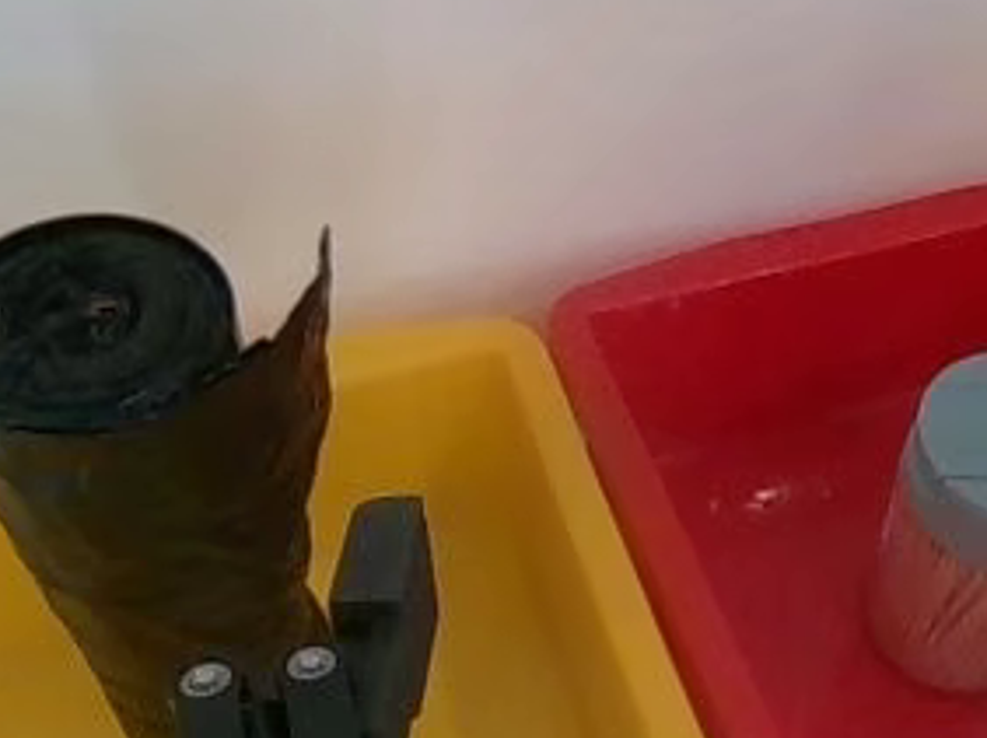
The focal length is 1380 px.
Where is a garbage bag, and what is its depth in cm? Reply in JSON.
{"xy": [138, 487], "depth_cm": 20.6}
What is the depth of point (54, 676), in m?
0.351
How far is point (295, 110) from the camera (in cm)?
29.8
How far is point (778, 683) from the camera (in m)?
0.367
